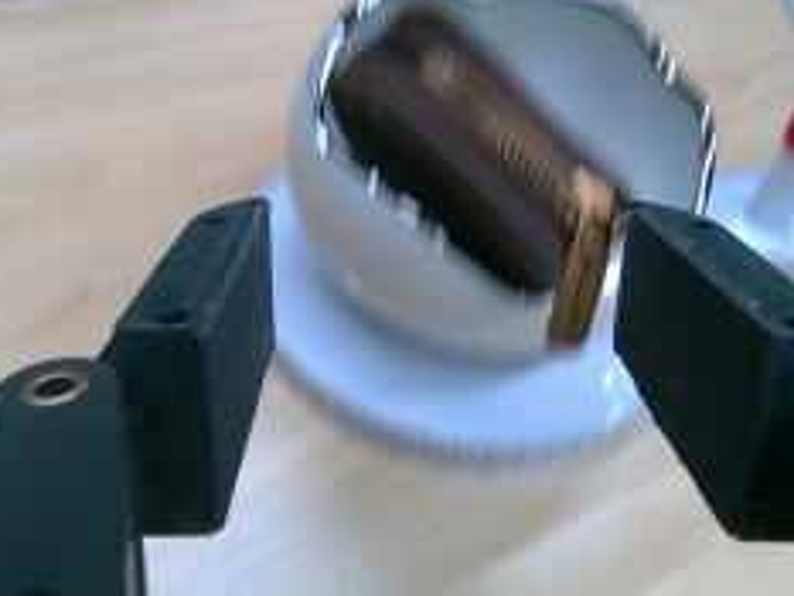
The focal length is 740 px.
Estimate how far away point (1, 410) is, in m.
0.062
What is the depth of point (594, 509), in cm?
23.0
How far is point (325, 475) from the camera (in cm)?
22.9
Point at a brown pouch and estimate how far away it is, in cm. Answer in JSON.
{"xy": [441, 124], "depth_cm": 17.8}
